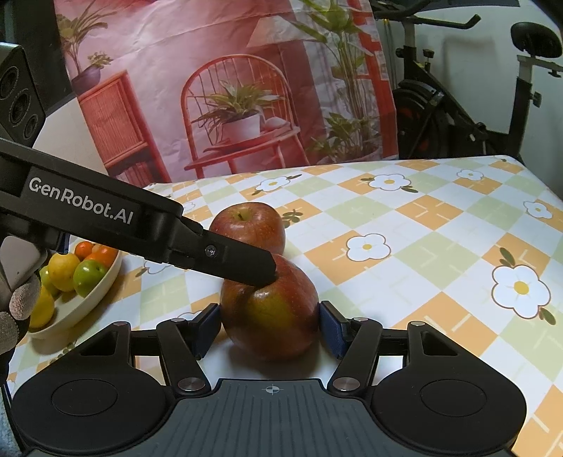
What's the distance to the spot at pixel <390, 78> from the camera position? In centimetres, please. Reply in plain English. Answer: The depth of the spot at pixel <390, 78> is 95.3cm.
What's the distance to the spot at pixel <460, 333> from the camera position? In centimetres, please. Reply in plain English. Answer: The depth of the spot at pixel <460, 333> is 12.1cm.
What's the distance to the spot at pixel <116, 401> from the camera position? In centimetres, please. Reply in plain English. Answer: The depth of the spot at pixel <116, 401> is 4.5cm.
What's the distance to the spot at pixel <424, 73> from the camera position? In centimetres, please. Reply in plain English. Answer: The depth of the spot at pixel <424, 73> is 80.0cm.
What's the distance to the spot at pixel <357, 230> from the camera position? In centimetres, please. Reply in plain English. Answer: The depth of the spot at pixel <357, 230> is 24.0cm.
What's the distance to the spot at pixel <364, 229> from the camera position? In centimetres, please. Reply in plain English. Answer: The depth of the spot at pixel <364, 229> is 23.8cm.
